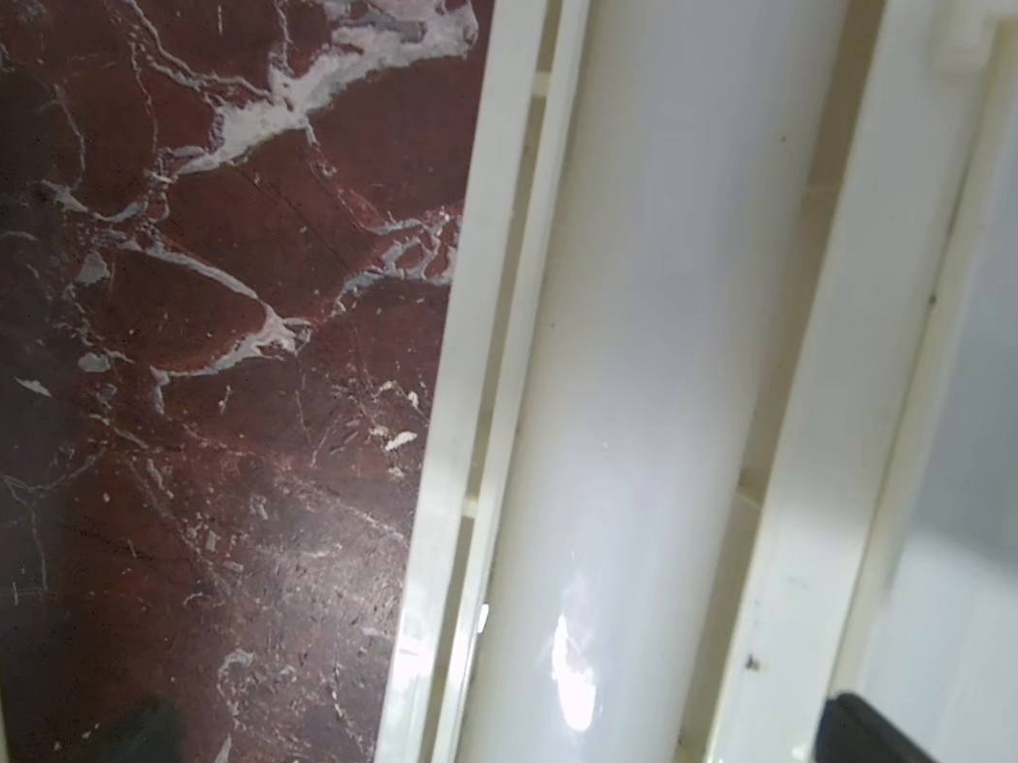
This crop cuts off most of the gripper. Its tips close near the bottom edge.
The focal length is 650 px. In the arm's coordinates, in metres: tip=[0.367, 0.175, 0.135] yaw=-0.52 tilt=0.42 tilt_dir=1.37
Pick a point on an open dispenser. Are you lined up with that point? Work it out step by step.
Open dispenser: at (876, 312)
Going straight down, the gripper lands at: (528, 590)
Gap right in the picture ≈ 0.066 m
Gap up in the picture ≈ 0.057 m
Picture right, in the arm's axes = (cos(yaw), sin(yaw)) = (cos(-0.52), sin(-0.52)) = (0.868, -0.497)
Picture up, in the arm's axes = (-sin(yaw), cos(yaw)) = (0.497, 0.868)
Move = gap right × picture right + gap up × picture up = 0.066 × (0.868, -0.497) + 0.057 × (0.497, 0.868) = (0.086, 0.017) m
Goal = tip + move = (0.367, 0.175) + (0.086, 0.017) = (0.453, 0.192) m
Distance to move = √(0.086² + 0.017²) = 0.088 m
Lined up (within 0.02 m)? 0.088 ≥ 0.02, so no
